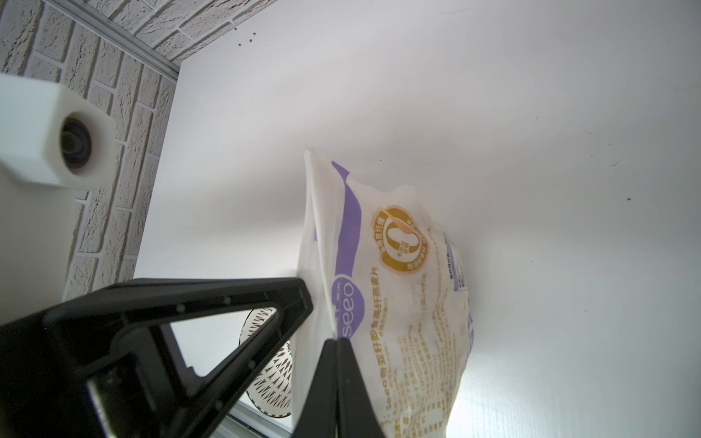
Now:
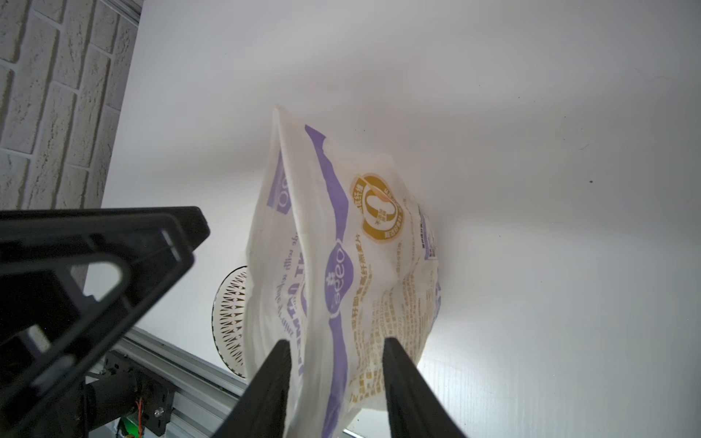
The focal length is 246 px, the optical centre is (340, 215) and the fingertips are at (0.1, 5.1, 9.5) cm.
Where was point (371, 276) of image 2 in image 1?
[386, 309]
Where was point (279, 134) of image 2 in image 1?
[309, 174]
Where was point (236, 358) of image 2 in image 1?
[268, 402]
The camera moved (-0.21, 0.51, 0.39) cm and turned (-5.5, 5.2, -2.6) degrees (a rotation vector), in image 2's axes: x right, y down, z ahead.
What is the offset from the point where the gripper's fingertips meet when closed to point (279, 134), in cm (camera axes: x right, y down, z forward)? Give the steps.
Match in image 1: (309, 174)
Lens distortion: small, but non-square pixels can throw off triangulation
Depth ≈ 11.5 cm
Right of the camera ≈ -2.8 cm
Down from the camera ≈ -3.5 cm
Offset = (right, down, depth) - fingertips = (-2.8, -3.5, 11.5) - (0.1, 5.1, 9.5) = (-2.9, -8.6, 2.0) cm
Between the fingers? no
